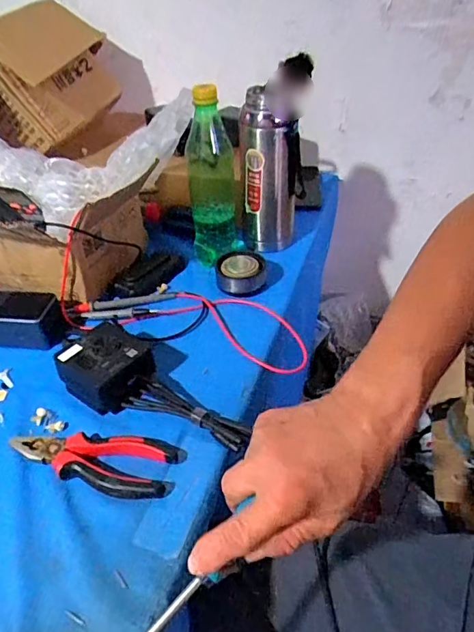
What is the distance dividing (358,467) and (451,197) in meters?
0.783

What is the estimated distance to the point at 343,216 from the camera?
98.2 cm

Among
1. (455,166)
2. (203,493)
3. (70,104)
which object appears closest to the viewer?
(203,493)

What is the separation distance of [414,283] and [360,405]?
0.111 m

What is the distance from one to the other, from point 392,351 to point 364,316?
0.714 m

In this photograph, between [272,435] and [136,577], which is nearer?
[272,435]

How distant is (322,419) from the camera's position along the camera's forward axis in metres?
0.318

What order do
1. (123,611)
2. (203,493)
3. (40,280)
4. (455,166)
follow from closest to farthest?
1. (123,611)
2. (203,493)
3. (40,280)
4. (455,166)

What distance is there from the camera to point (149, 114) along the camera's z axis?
0.869 metres

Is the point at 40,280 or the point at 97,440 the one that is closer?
the point at 97,440

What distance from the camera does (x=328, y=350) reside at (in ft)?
3.360

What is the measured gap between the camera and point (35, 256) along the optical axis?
2.015 feet

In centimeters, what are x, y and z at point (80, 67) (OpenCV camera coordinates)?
(-26.6, -42.2, 83.3)

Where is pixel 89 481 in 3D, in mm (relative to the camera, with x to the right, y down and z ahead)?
(-131, 146, 434)

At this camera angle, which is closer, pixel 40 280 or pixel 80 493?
pixel 80 493

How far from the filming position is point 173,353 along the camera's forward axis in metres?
0.567

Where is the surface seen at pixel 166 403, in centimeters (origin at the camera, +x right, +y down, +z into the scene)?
(-7.3, 9.1, 50.6)

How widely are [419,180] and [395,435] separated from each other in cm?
72.9

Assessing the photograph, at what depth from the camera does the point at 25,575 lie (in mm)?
385

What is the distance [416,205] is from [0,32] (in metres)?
0.874

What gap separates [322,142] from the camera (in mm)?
901

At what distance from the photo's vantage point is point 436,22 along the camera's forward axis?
0.795 m

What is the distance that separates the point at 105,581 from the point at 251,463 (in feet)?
0.552
